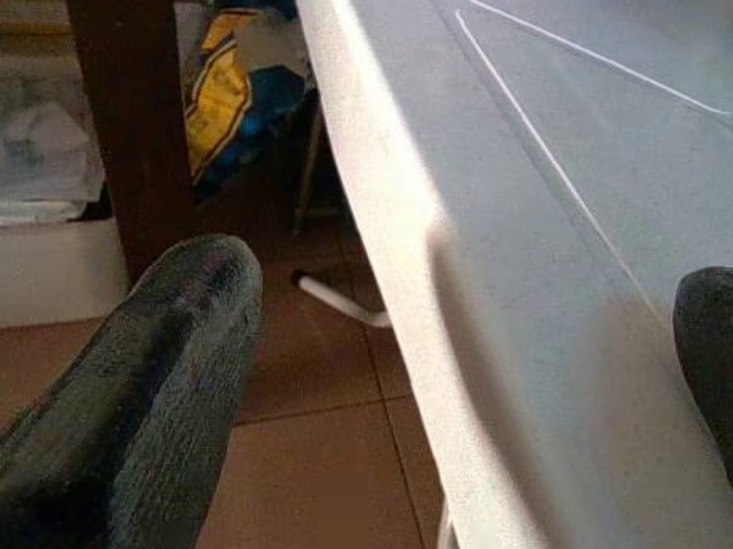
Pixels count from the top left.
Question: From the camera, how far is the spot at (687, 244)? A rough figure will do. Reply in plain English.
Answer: That's 128 millimeters.

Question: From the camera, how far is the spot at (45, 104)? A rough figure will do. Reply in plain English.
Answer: That's 826 millimeters.

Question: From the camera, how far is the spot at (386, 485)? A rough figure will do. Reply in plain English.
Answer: That's 807 millimeters.

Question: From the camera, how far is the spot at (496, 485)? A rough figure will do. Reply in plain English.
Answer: That's 100 millimeters.

